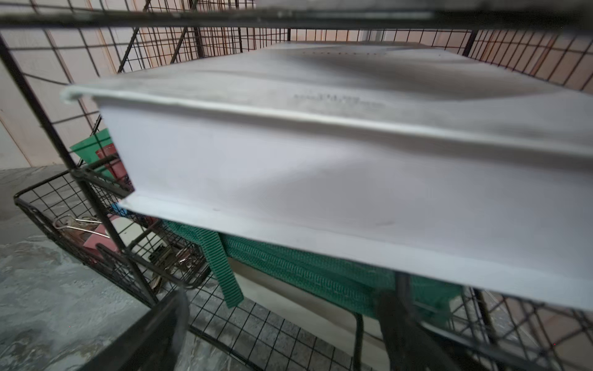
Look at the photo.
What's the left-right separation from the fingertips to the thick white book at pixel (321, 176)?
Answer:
About 0.4 inches to the right, I think.
